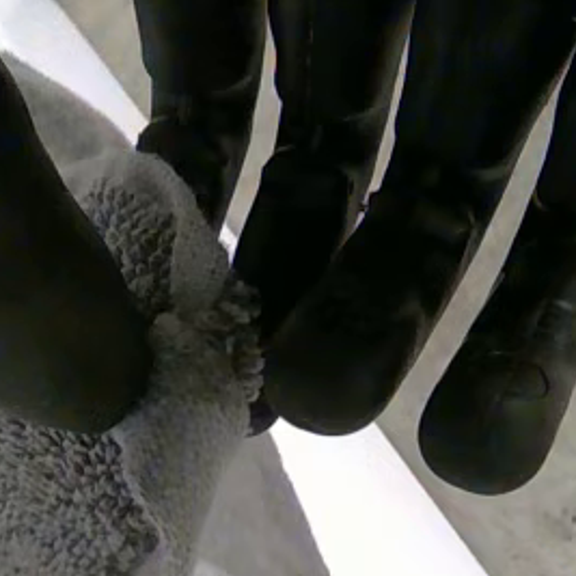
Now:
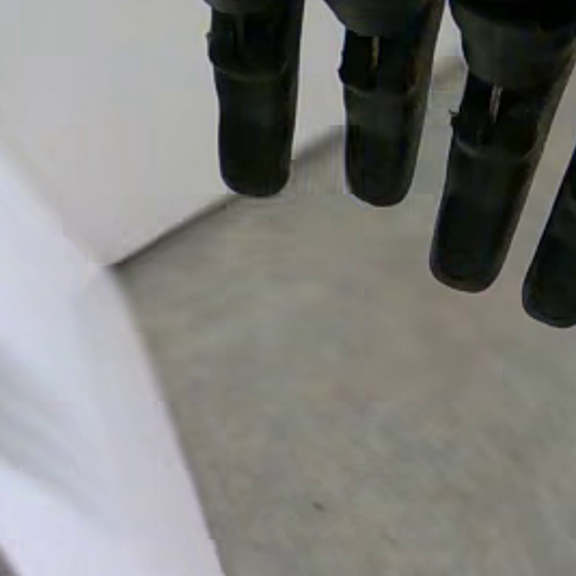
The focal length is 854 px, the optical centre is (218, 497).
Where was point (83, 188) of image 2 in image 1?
out of view
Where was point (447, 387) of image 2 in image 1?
out of view
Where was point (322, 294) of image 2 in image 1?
out of view
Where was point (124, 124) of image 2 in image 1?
out of view
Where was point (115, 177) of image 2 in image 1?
out of view
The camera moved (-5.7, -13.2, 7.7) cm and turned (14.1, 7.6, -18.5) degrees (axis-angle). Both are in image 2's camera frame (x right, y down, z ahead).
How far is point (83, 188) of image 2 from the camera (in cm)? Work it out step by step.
In image 1: out of view, so can't triangulate
Depth ≈ 81.0 cm
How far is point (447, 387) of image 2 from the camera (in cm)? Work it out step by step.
In image 1: out of view, so can't triangulate
Depth ≈ 72.2 cm
